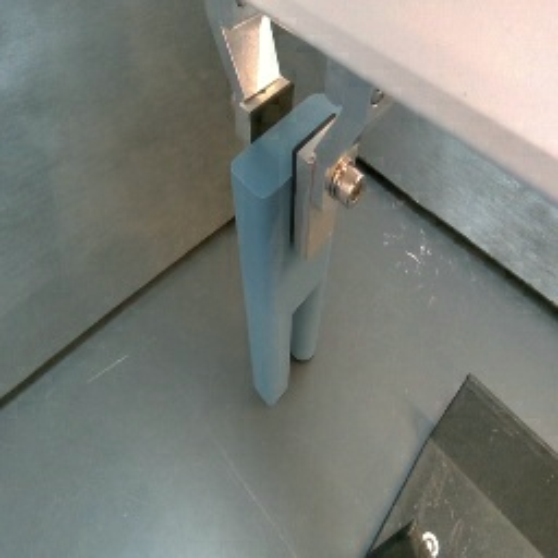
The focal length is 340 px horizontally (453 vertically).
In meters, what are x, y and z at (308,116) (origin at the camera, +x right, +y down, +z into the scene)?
(0.015, -0.051, 0.141)

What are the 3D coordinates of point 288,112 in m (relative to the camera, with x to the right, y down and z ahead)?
(0.007, -0.054, 0.145)

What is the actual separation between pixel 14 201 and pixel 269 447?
207mm

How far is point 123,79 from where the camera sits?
10.07 inches

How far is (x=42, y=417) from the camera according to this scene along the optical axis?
22.3 cm

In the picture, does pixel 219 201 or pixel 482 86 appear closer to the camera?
pixel 482 86

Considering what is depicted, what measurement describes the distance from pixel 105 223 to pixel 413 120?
0.29 m

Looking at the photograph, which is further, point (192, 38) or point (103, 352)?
point (192, 38)

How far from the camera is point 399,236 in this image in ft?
1.05

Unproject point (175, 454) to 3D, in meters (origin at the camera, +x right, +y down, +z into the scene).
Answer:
(-0.062, 0.084, 0.216)

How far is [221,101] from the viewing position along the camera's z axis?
30.0 centimetres

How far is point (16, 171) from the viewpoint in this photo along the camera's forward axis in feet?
0.73

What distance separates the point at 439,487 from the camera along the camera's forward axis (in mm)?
207

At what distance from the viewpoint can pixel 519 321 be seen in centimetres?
27.9

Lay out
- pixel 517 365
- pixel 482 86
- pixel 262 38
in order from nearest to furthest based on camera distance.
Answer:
1. pixel 482 86
2. pixel 262 38
3. pixel 517 365

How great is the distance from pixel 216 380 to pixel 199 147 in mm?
149

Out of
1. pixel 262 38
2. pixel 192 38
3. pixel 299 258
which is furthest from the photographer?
pixel 192 38

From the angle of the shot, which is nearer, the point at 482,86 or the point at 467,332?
the point at 482,86

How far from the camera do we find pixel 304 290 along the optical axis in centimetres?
19.2

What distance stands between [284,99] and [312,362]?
0.503 ft

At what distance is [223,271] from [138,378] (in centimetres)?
9.3

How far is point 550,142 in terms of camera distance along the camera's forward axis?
0.186ft

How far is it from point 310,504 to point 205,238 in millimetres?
183
